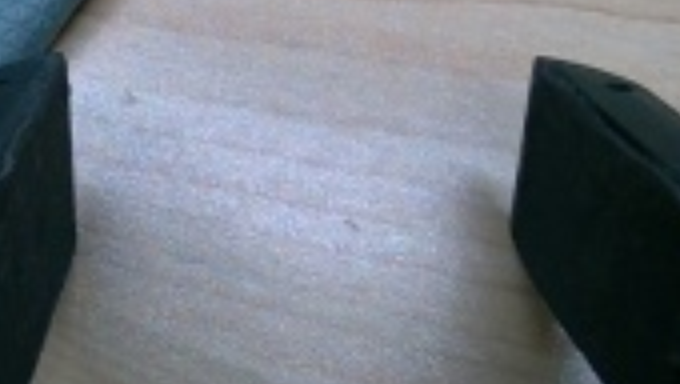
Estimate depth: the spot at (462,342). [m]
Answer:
0.105
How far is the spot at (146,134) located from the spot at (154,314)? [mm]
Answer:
24
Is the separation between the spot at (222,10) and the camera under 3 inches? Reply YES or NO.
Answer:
NO
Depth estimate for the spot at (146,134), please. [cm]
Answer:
11.0
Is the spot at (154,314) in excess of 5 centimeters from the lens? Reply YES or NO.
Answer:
YES
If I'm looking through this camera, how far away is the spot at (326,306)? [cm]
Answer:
10.5
